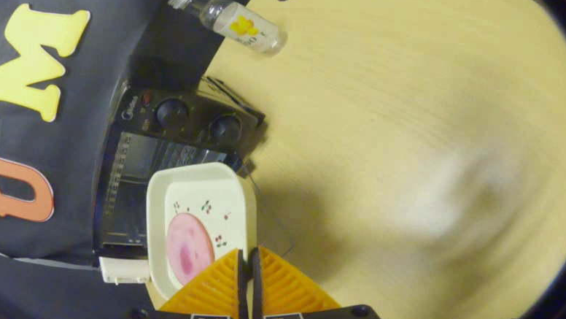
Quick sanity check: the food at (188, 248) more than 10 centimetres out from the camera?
yes
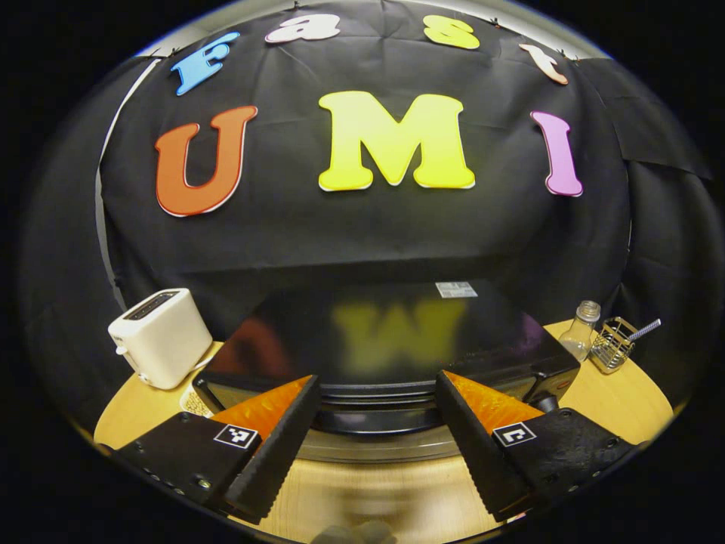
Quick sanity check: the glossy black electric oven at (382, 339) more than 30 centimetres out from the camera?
no
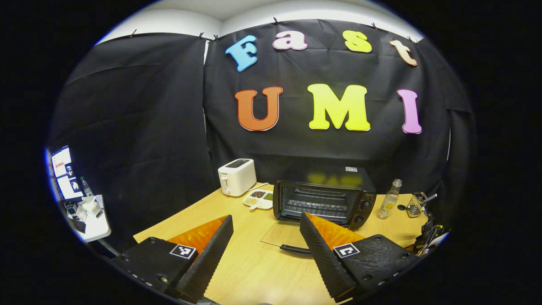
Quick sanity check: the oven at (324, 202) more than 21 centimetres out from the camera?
yes
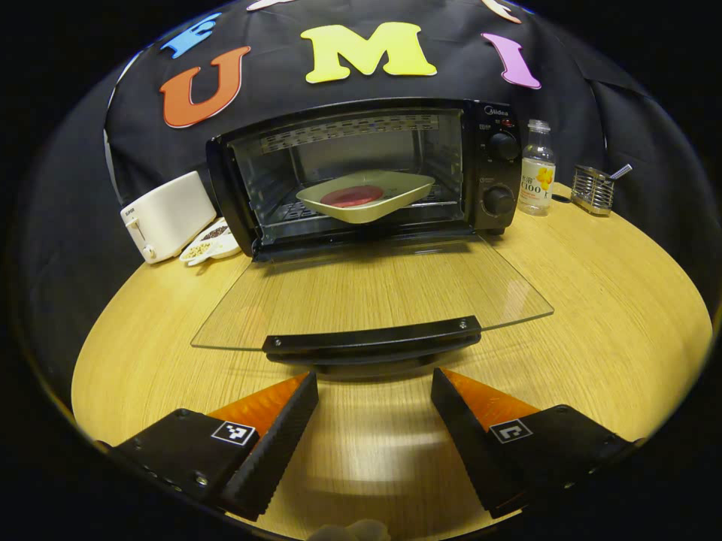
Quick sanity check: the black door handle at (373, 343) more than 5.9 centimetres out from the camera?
yes
